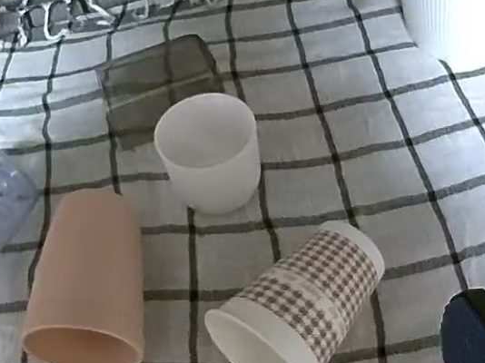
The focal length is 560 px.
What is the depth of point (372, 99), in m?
0.45
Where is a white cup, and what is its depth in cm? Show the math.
Pixel: (209, 152)
Edge pixels: (190, 96), (236, 210)
Span in the image = √((236 − 190)² + (210 − 96)²) = 123 px
Actual span ≈ 8.6 cm
Distance = focal length × actual span / span in the image = 560 × 8.6 / 123 = 39.2 cm
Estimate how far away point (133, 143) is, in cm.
46.5
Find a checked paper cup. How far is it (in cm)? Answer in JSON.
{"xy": [300, 310], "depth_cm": 27.4}
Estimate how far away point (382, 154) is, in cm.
40.7
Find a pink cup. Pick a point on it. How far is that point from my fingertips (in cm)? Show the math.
Where the fingertips would meet: at (216, 288), depth ≈ 12.9 cm
Pink cup: at (88, 288), depth ≈ 30.6 cm
Ahead = object depth − fingertip depth = 30.6 − 12.9 = 17.7 cm
Right of the fingertips ≈ -7.1 cm
Down from the fingertips ≈ 5.1 cm
Straight-line distance = √(ahead² + right² + down²) = √(17.7² + (-7.1)² + 5.1²) = 19.7 cm
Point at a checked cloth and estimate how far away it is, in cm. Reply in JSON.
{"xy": [431, 165], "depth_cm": 39.1}
